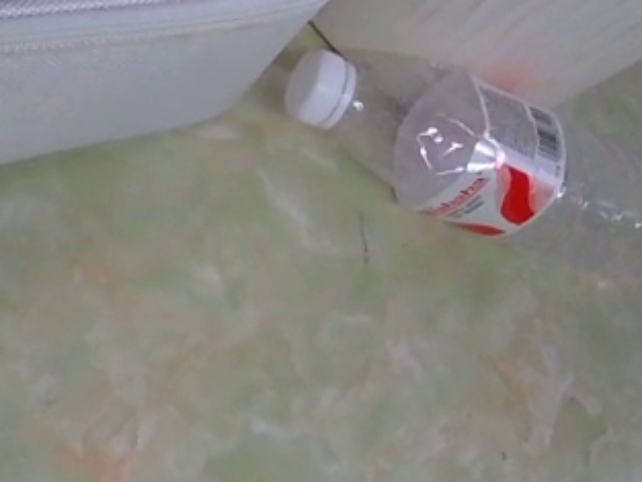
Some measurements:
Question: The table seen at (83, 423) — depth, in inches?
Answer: 10.6 inches

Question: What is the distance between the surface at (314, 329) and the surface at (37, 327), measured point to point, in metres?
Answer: 0.118 metres

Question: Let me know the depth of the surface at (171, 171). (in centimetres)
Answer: 33.2 centimetres

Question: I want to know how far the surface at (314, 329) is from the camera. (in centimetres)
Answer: 34.1 centimetres

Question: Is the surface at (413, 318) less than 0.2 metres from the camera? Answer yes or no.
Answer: no

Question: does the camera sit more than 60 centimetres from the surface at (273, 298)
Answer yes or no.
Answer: no

